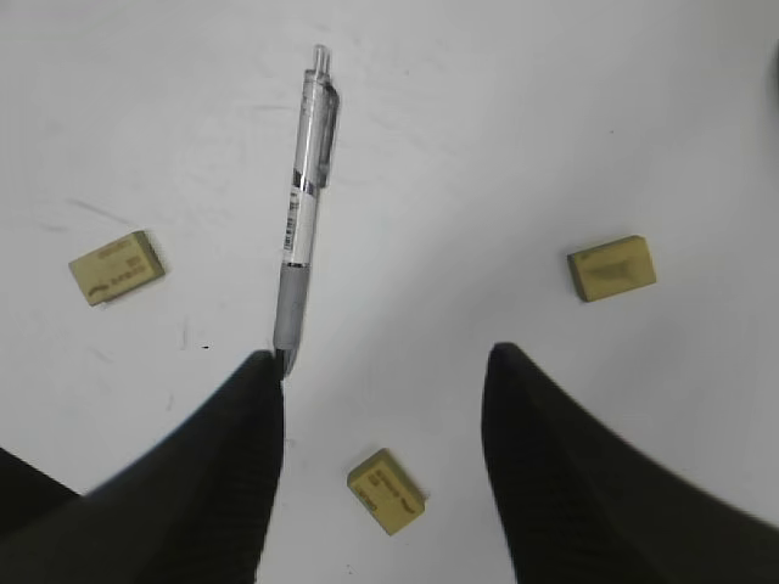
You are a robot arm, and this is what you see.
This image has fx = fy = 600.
Quick check: fingertips to the pen @ <302, 207>, along the approach axis, how far, in mm? Just the number. Answer: 152
In which direction and by how much should the end effector translate sideways to align with the pen @ <302, 207>, in mm? Answer: left by 34
